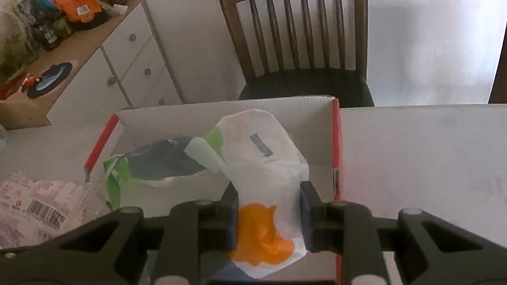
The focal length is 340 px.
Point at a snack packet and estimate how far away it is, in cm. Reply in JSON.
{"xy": [32, 207], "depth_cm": 17.0}
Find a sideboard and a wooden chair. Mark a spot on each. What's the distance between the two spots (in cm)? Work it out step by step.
Sideboard: pixel (131, 54), depth ~ 98.2 cm
Wooden chair: pixel (296, 28), depth ~ 107.7 cm
Difference in the image plane ~ 53.2 cm
Depth difference = 107.7 - 98.2 = 9.5 cm
Distance = sqrt(difference in the image plane**2 + depth difference**2) = sqrt(53.2**2 + 9.5**2) = 54.0 cm
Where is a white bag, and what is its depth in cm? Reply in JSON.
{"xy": [265, 162], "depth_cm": 13.4}
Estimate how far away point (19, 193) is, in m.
0.175
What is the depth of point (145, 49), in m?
1.065
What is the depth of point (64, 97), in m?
0.671
